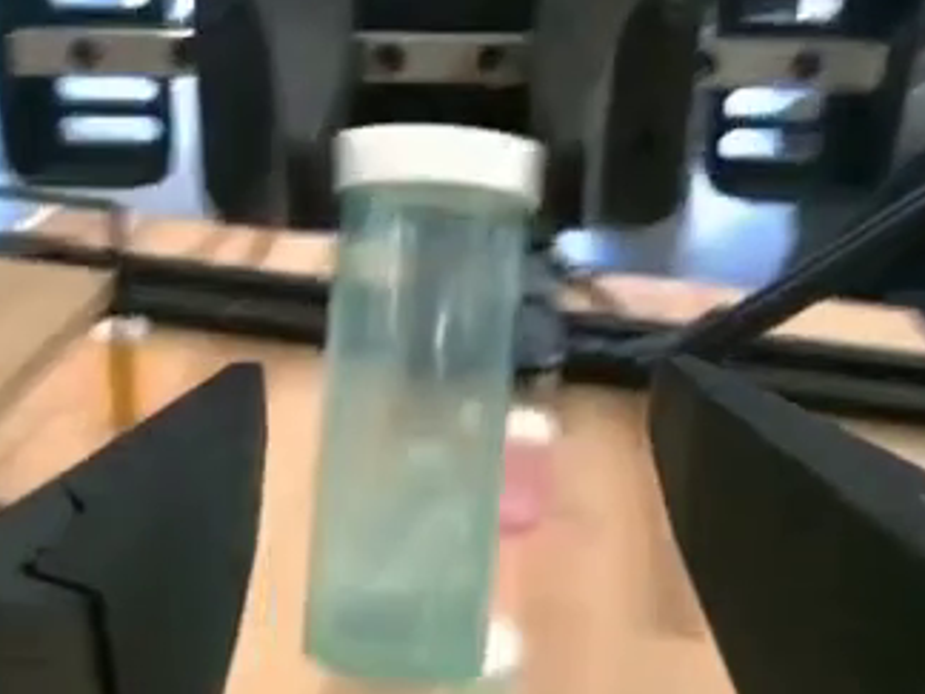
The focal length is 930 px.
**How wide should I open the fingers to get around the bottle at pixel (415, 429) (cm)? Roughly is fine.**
2 centimeters

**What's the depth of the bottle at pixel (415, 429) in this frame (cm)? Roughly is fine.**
11 centimeters

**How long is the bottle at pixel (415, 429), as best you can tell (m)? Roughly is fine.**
0.06 meters

